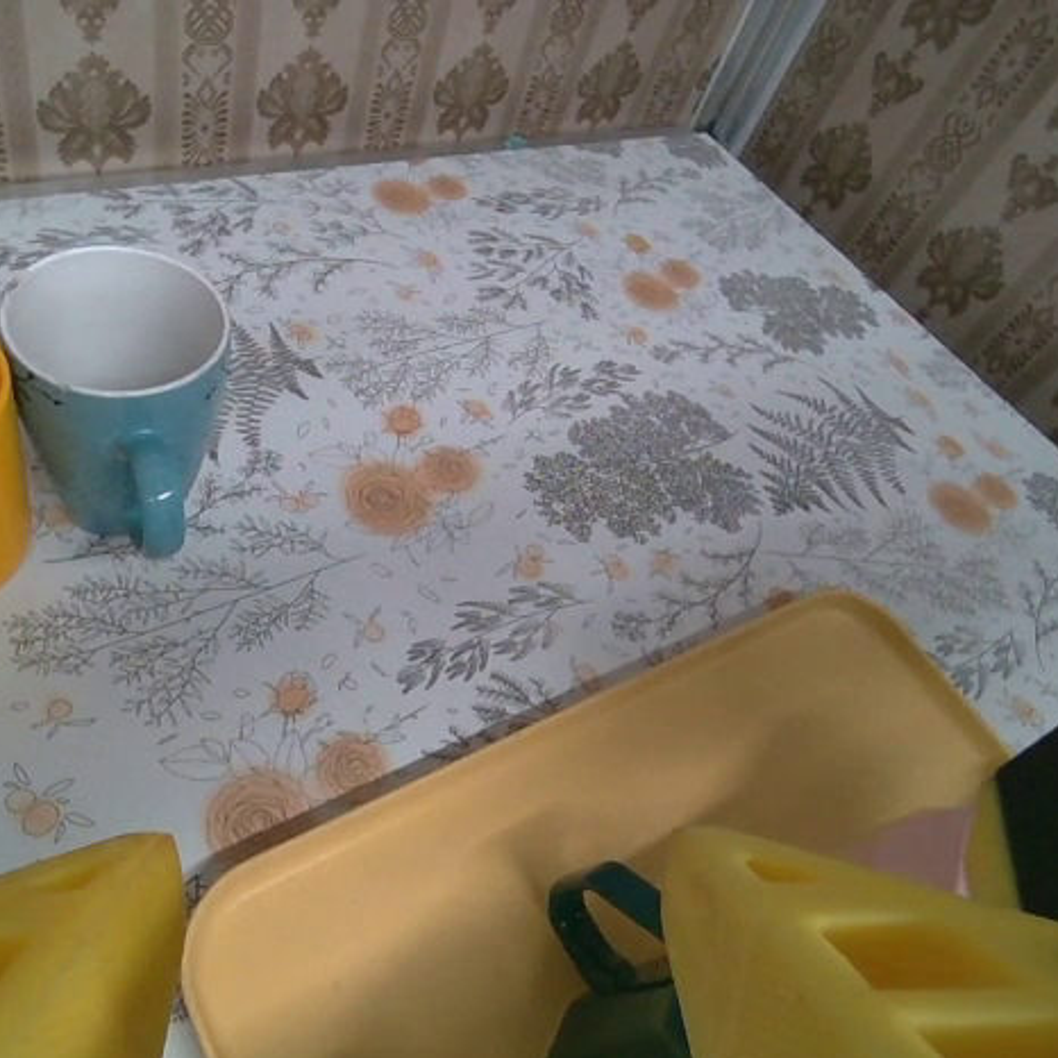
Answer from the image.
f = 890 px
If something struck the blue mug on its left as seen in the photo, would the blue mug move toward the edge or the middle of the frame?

the middle

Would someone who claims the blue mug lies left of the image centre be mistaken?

no

